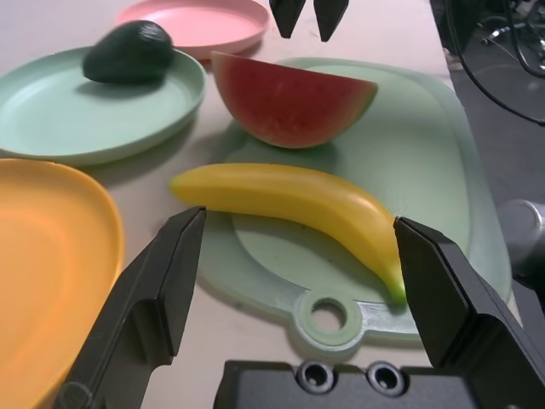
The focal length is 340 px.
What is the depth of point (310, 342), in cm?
17.4
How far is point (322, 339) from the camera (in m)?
0.17
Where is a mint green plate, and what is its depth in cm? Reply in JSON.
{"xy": [52, 118], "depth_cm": 31.0}
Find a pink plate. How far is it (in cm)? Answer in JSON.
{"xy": [200, 21], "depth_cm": 48.0}
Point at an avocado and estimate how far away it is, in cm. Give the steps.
Location: (128, 54)
Edge pixels: (88, 52), (174, 52)
Size in the image = 174 − 88 = 86 px
True size ≈ 8.5 cm
Depth = focal length × true size / size in the image = 340 × 8.5 / 86 = 33.6 cm
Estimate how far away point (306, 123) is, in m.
0.26
